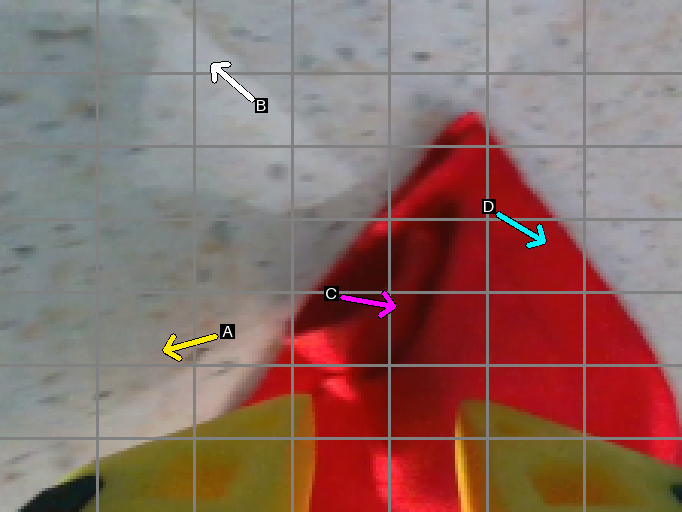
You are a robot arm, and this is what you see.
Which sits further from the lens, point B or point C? point C
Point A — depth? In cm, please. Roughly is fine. 11 cm
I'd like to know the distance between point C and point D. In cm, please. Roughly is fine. 5 cm
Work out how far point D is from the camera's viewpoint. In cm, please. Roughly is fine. 14 cm
